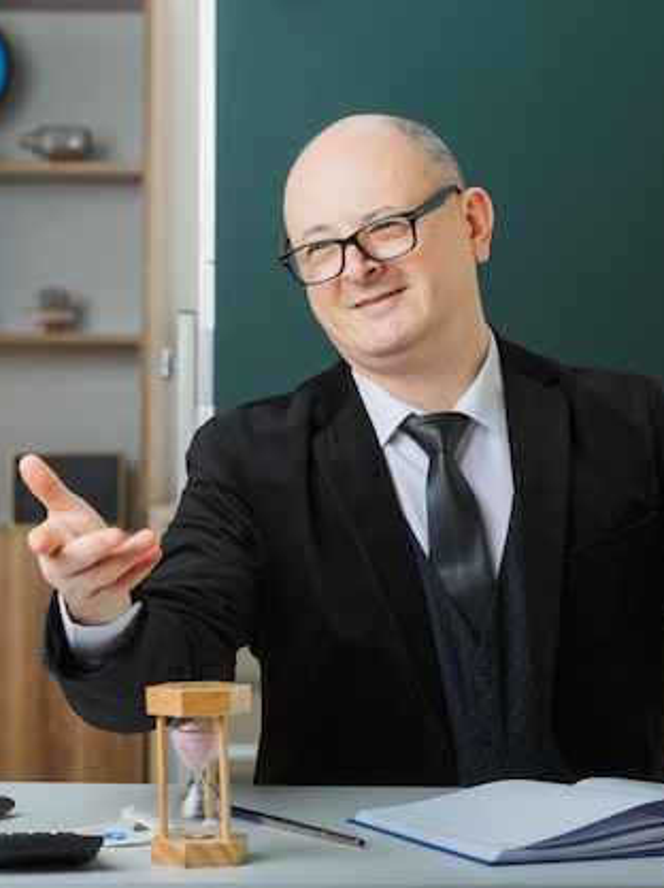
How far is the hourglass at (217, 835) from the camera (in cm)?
135.2
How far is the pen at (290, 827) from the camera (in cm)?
147.4
